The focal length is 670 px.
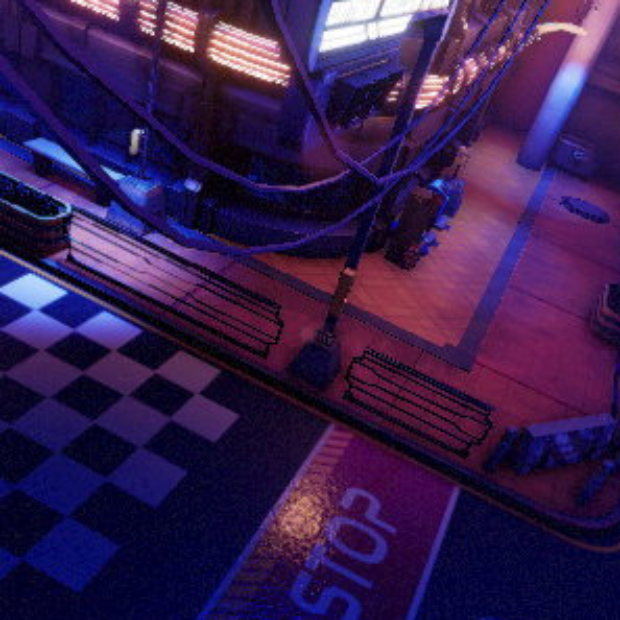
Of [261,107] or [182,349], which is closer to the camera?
[182,349]

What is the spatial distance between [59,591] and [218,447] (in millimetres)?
3699

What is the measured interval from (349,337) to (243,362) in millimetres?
2929

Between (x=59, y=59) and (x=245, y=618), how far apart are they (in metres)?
14.2

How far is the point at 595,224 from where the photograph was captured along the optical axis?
2716 centimetres

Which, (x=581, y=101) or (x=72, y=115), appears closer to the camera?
(x=72, y=115)

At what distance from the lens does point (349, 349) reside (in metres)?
14.6

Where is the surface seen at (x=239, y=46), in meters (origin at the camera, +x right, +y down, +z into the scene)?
(-1.45, -5.16, 14.52)

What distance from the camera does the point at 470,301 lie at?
18.3 meters

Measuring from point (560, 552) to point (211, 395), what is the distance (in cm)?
688

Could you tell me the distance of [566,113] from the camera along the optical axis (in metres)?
29.9

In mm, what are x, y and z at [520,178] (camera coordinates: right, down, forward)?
(8855, -5244, 29439)

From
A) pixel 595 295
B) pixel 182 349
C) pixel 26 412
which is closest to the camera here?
pixel 26 412

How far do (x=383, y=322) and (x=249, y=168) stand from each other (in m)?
5.09

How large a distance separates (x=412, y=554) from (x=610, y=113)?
27.9 metres

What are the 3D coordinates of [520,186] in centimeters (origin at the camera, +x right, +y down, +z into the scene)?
(857, -474, 2844)

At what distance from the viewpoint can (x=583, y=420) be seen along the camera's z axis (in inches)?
518

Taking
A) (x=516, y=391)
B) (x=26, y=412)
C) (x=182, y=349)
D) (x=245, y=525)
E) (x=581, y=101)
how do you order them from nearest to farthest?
1. (x=245, y=525)
2. (x=26, y=412)
3. (x=182, y=349)
4. (x=516, y=391)
5. (x=581, y=101)

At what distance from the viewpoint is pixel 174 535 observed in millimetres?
9409

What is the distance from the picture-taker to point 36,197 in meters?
14.8

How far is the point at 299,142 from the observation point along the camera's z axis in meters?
6.72

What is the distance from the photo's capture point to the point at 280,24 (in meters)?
1.67

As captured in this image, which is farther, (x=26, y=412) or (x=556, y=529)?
(x=556, y=529)
